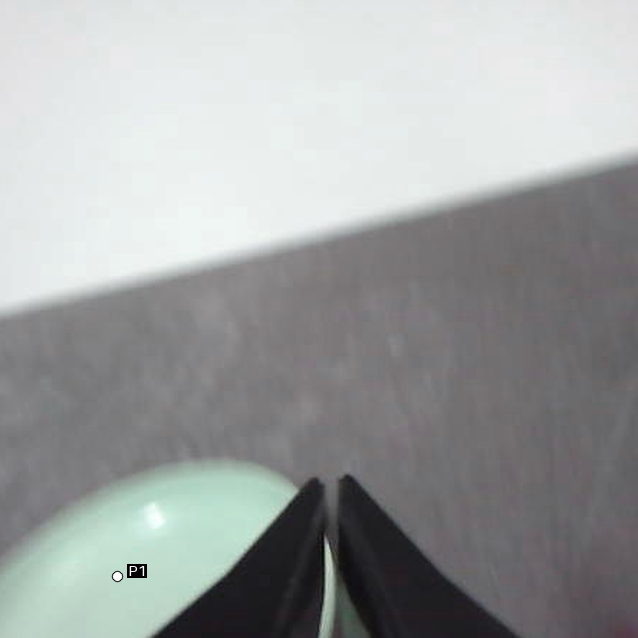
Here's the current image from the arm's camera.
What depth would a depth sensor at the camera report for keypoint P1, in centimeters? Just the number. 35.4
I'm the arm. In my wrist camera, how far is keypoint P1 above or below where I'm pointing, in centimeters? down: 17.5
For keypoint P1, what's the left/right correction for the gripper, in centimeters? left: 11.5
